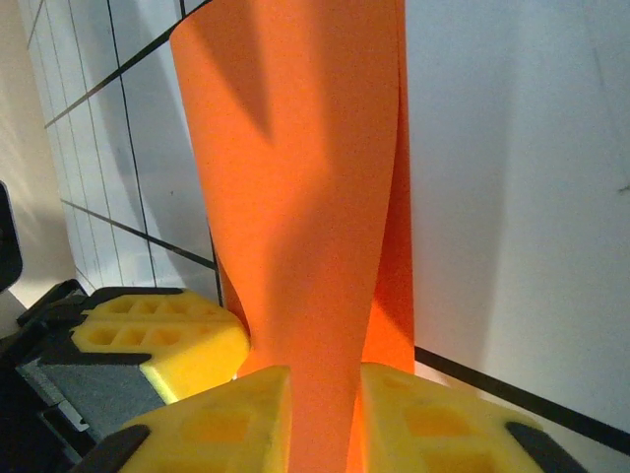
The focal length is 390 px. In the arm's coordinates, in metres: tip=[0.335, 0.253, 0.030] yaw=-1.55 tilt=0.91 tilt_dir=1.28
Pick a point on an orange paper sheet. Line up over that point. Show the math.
Orange paper sheet: at (291, 84)
Going straight down, the gripper lands at: (374, 359)
Error right in the image ≈ -0.026 m
Error up in the image ≈ 0.073 m
Image right, in the arm's axes = (cos(yaw), sin(yaw)) = (cos(-1.55), sin(-1.55)) = (0.021, -1.000)
Image up, in the arm's axes = (-sin(yaw), cos(yaw)) = (1.000, 0.021)
Move = error right · image right + error up · image up = -0.026 · (0.021, -1.000) + 0.073 · (1.000, 0.021) = (0.072, 0.028) m
Goal = tip + move = (0.335, 0.253) + (0.072, 0.028) = (0.407, 0.281) m
Distance to move = √(0.072² + 0.028²) = 0.077 m
Lined up before the move (within 0.02 m)? 0.077 ≥ 0.02, so no
